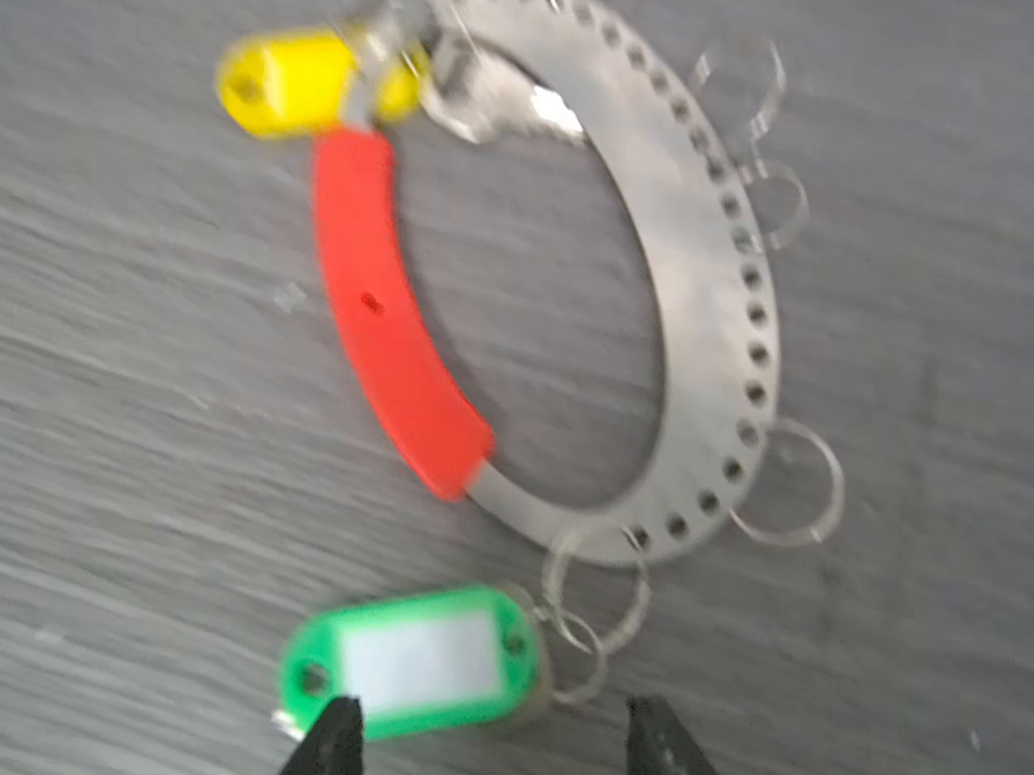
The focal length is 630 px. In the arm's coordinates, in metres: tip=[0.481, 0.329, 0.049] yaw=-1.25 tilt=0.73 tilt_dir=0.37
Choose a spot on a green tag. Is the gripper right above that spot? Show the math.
Green tag: at (438, 660)
Where the gripper would land: (499, 687)
Error right in the picture ≈ -0.012 m
Error up in the picture ≈ 0.005 m
Picture right, in the arm's axes = (cos(yaw), sin(yaw)) = (cos(-1.25), sin(-1.25)) = (0.315, -0.949)
Picture up, in the arm's axes = (-sin(yaw), cos(yaw)) = (0.949, 0.315)
Move = error right · picture right + error up · picture up = -0.012 · (0.315, -0.949) + 0.005 · (0.949, 0.315) = (0.001, 0.013) m
Goal = tip + move = (0.481, 0.329) + (0.001, 0.013) = (0.482, 0.342) m
Distance to move = √(0.001² + 0.013²) = 0.013 m
Lined up (within 0.02 m)? 0.013 < 0.02, so yes
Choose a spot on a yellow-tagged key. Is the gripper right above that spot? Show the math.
Yellow-tagged key: at (281, 74)
Where the gripper would land: (499, 687)
Error right in the picture ≈ -0.049 m
Error up in the picture ≈ 0.122 m
Picture right, in the arm's axes = (cos(yaw), sin(yaw)) = (cos(-1.25), sin(-1.25)) = (0.315, -0.949)
Picture up, in the arm's axes = (-sin(yaw), cos(yaw)) = (0.949, 0.315)
Move = error right · picture right + error up · picture up = -0.049 · (0.315, -0.949) + 0.122 · (0.949, 0.315) = (0.100, 0.085) m
Goal = tip + move = (0.481, 0.329) + (0.100, 0.085) = (0.581, 0.414) m
Distance to move = √(0.100² + 0.085²) = 0.131 m
Lined up (within 0.02 m)? 0.131 ≥ 0.02, so no
